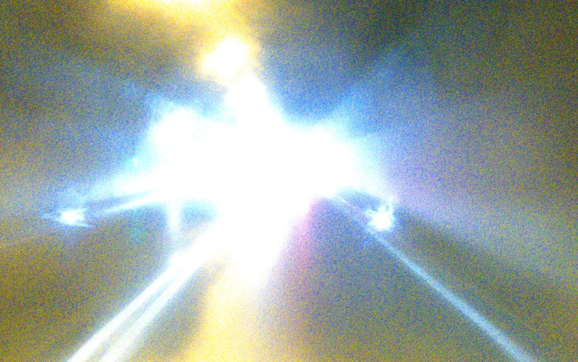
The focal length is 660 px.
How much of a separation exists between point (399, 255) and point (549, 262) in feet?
10.8

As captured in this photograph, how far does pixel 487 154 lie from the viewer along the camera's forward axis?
39.3ft

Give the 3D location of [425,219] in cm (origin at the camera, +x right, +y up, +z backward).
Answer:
(340, -90, -1642)

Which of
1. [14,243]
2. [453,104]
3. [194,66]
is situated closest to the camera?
[14,243]

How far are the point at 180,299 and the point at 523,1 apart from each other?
20.1ft

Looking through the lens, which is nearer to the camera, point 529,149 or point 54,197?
point 529,149

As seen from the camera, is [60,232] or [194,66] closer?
[60,232]

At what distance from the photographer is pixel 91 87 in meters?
21.5

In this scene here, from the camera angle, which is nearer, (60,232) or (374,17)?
(60,232)

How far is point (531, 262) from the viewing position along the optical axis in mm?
9410

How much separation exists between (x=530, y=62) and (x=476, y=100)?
2.72 metres

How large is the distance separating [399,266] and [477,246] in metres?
1.90

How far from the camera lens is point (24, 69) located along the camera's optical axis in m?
16.7

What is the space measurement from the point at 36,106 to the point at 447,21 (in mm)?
11161

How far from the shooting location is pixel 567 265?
817cm

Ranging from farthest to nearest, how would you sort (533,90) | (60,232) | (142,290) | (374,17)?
1. (374,17)
2. (60,232)
3. (533,90)
4. (142,290)

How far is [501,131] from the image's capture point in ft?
36.2

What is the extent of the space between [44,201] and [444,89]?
11001mm

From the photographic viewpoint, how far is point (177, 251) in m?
10.5

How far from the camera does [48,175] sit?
18.9m

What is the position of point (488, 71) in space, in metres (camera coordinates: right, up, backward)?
(3.57, 1.87, -11.76)

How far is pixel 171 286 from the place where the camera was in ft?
27.8

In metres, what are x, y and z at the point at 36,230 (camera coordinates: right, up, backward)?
(-5.24, -0.97, -13.94)
